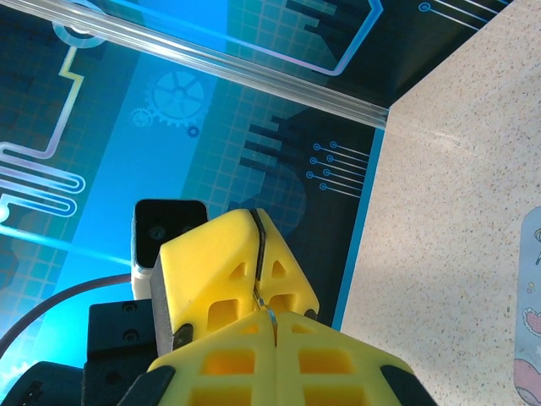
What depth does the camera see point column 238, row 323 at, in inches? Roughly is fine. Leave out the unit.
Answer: 3
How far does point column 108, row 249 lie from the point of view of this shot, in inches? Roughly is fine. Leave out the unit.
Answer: 28
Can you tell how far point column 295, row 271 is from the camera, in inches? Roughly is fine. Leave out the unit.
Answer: 4
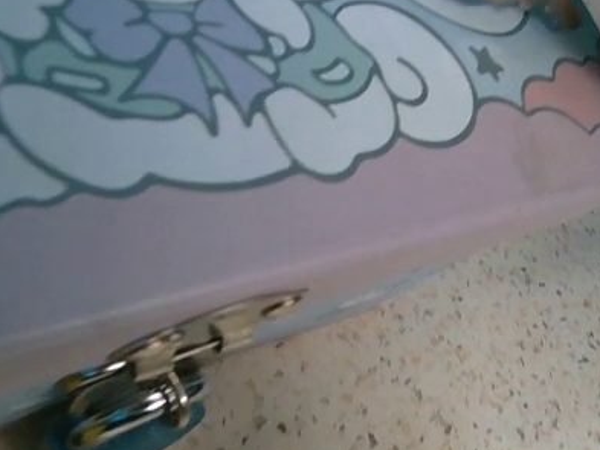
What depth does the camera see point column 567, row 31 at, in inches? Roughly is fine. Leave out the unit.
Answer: 4
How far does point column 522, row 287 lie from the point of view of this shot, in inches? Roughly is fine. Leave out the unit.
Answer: 7
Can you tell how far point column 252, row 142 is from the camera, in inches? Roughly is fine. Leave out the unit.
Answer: 2
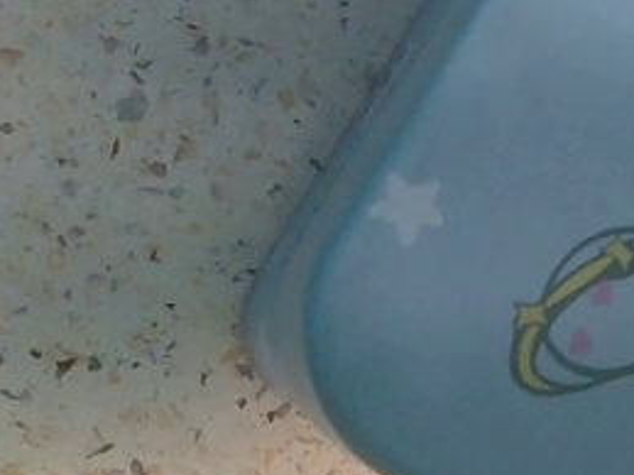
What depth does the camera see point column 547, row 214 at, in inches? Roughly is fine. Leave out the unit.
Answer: 3
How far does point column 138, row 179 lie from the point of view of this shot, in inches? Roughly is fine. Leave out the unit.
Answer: 6
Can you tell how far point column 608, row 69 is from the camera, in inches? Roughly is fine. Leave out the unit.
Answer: 4
